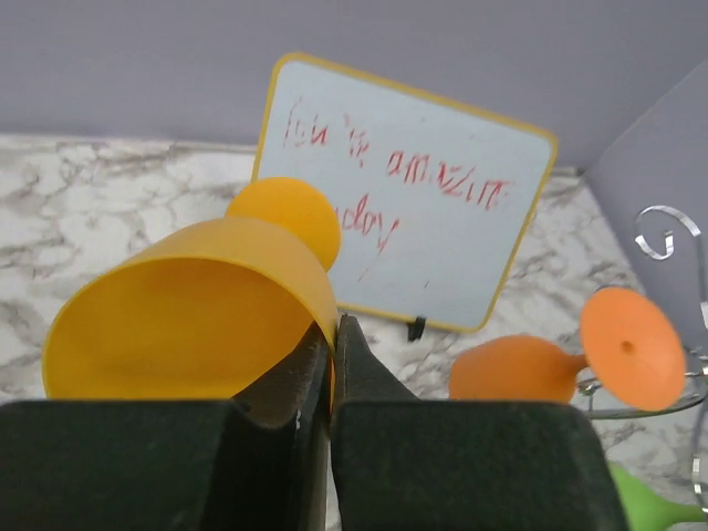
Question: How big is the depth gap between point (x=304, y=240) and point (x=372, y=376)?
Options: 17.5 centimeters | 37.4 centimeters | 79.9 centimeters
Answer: 17.5 centimeters

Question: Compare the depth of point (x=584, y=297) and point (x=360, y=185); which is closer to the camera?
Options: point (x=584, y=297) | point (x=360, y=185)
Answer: point (x=360, y=185)

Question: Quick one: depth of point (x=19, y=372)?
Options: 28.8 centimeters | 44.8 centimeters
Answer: 44.8 centimeters

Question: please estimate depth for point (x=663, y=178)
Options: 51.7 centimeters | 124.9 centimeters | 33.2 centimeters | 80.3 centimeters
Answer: 80.3 centimeters

